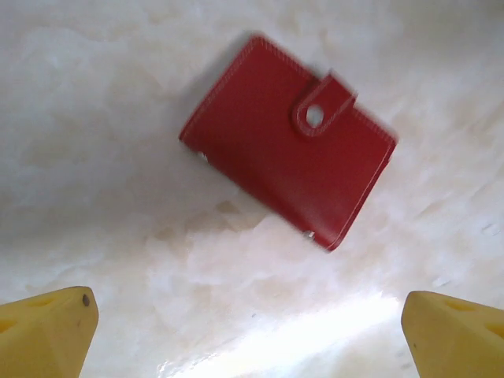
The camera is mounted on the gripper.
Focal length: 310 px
**What depth does the camera see the closed red wallet at (287, 142) at?**
around 16.5cm

**width of the closed red wallet at (287, 142)?**
around 10.3cm

